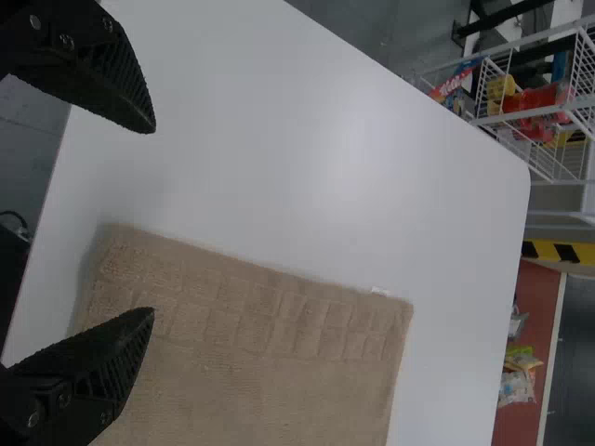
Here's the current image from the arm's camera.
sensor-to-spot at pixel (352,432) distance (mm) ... 374
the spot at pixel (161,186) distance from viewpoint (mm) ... 265
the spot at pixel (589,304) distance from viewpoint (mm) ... 2909
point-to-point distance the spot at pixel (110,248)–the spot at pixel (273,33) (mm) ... 216
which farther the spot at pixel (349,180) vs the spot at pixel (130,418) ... spot at pixel (349,180)
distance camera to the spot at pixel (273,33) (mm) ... 308
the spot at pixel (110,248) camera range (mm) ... 246
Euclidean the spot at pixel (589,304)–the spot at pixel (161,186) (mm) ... 3679
